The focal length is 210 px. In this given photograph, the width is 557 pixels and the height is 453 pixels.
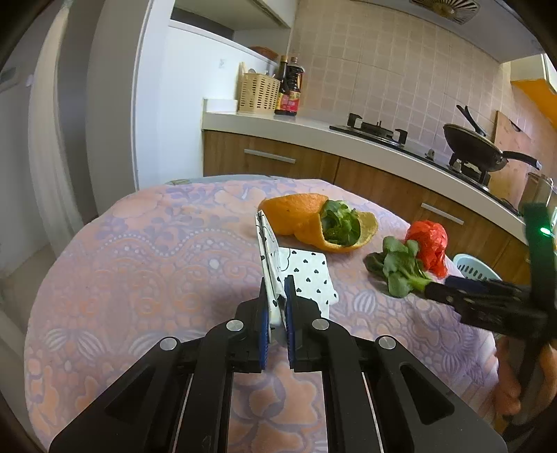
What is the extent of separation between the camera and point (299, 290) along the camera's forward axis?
136 mm

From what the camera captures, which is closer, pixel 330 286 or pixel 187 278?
pixel 330 286

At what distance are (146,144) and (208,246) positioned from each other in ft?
1.091

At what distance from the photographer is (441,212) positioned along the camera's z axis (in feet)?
1.377

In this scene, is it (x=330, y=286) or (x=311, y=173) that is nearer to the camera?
(x=330, y=286)

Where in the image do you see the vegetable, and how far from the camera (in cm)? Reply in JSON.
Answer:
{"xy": [397, 268], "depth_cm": 20.9}

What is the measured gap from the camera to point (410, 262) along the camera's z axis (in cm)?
20.8

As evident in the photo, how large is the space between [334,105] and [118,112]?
2.987 ft

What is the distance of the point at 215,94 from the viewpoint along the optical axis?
52.4 centimetres

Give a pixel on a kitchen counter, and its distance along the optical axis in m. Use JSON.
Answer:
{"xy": [313, 125], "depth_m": 0.495}

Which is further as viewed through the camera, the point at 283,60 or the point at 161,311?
the point at 283,60

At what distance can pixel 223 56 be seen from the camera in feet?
1.538

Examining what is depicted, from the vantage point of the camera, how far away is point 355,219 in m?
0.225

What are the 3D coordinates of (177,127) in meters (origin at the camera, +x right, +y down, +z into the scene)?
(-0.254, -0.259, 0.450)

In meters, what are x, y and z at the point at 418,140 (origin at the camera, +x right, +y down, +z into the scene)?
(0.675, -0.429, 0.803)

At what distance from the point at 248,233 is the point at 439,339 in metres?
0.252

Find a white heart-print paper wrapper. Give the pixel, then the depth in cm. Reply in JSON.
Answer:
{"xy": [310, 275], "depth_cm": 14.6}

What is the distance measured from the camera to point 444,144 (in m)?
0.747

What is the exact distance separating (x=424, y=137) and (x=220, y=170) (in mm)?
935

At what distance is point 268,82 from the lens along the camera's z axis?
1.999 ft
